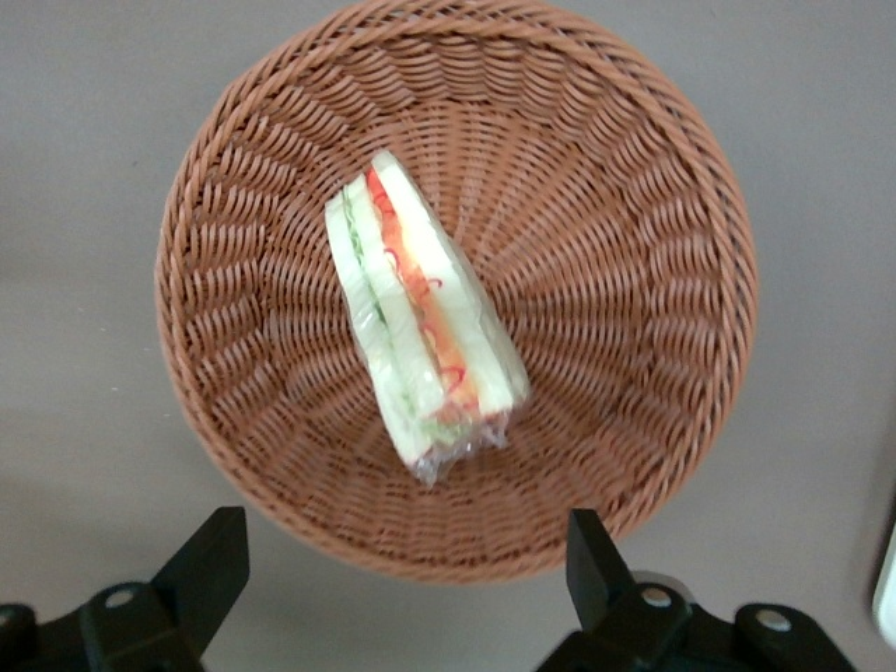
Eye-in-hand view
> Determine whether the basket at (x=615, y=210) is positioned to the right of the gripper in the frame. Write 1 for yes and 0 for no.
1
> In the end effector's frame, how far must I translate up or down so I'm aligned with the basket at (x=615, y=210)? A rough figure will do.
Up by 10 centimeters.
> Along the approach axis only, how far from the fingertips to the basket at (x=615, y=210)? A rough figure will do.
Around 14 centimeters.
